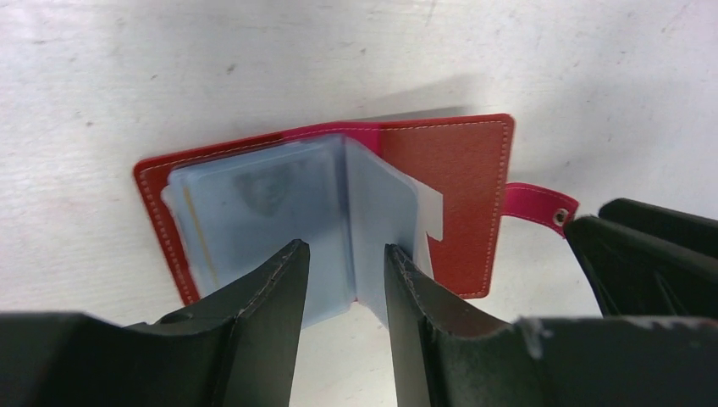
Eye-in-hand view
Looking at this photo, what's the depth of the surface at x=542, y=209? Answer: 0.190m.
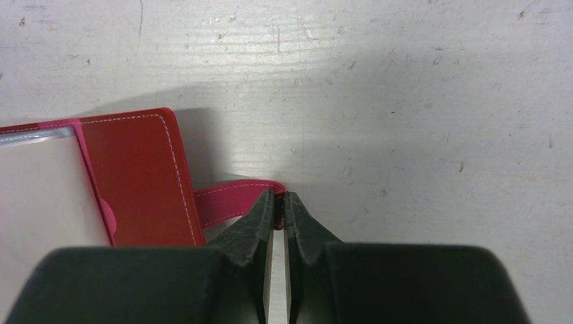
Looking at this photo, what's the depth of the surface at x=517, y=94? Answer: 0.129m.
